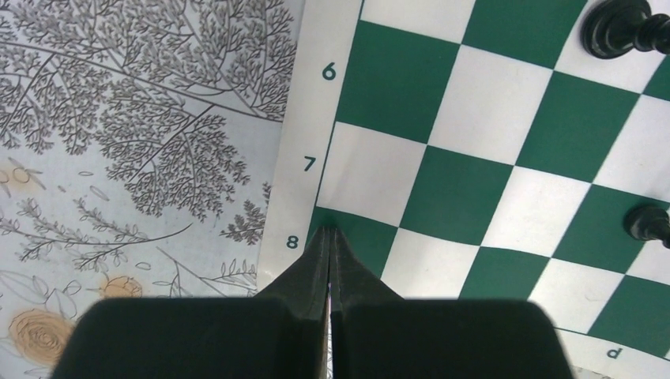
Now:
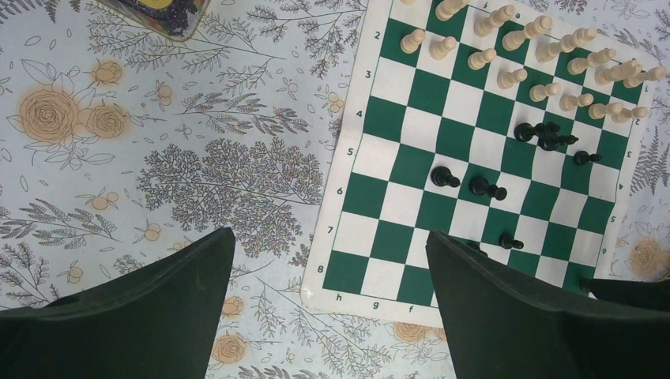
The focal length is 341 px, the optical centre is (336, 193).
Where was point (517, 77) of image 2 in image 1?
out of view
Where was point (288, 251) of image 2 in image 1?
[220, 212]
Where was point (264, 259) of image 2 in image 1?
[173, 220]
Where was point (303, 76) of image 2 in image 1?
out of view
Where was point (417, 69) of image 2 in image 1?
out of view
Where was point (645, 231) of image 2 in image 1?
out of view
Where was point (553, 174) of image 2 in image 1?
out of view
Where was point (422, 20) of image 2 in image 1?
out of view
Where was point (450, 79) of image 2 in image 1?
out of view
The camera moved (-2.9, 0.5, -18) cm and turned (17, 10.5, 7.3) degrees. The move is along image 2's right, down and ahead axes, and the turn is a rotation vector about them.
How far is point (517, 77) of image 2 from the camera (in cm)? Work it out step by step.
Same point in image 1: out of view, so can't triangulate
Depth by eye ≈ 31.4 cm
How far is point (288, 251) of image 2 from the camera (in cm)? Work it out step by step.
Same point in image 1: (220, 212)
Lens distortion: small
Without the rotation = (220, 212) rotated by (-17, -10.5, -7.3) degrees = (144, 347)
Disparity in x = 144 - 288 = -144 px
Pixels from centre = 144 - 336 = -192 px
Depth = (focal length · move right - pixels from centre · move ahead) / disparity = (341 · (-2.9) - (-192) · (-18)) / (-144) = (-988.9 - 3456) / (-144) = -4444.9 / (-144) = 30.9 cm
